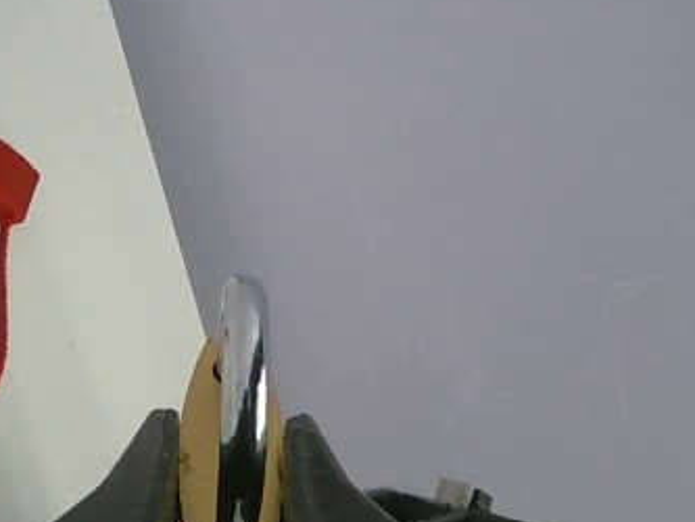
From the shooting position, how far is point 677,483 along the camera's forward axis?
60.3 centimetres

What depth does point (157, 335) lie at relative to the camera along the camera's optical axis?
0.540 metres

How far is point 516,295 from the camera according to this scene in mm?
614

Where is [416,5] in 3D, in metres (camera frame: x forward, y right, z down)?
(0.602, 0.047, -0.180)

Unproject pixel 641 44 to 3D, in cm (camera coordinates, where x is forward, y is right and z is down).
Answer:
(57.1, 19.1, -14.1)

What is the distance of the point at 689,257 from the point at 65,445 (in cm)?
42.8

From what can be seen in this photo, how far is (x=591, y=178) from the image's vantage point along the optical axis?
23.28 inches

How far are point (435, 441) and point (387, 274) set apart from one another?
13.7 cm

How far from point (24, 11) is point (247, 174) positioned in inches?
8.57

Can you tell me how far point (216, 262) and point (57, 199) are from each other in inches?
8.20

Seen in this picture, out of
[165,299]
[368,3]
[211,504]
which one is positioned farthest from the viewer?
[368,3]

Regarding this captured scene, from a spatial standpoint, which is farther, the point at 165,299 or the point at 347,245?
the point at 347,245

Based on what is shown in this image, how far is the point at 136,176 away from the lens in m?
0.567

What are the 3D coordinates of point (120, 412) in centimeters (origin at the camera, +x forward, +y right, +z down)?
(47.0, -13.6, 9.0)

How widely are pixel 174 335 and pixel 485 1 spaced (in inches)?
12.47

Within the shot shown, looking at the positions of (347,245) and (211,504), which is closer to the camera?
(211,504)

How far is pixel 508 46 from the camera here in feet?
1.941

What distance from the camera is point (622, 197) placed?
1.929 feet

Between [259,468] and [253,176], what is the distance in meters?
0.548

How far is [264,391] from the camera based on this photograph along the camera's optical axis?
0.110 m

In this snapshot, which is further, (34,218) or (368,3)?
(368,3)

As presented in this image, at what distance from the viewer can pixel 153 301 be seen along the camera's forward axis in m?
0.545

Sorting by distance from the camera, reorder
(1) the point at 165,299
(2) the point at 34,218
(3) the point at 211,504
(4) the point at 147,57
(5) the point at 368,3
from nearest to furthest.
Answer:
(3) the point at 211,504 < (2) the point at 34,218 < (1) the point at 165,299 < (5) the point at 368,3 < (4) the point at 147,57
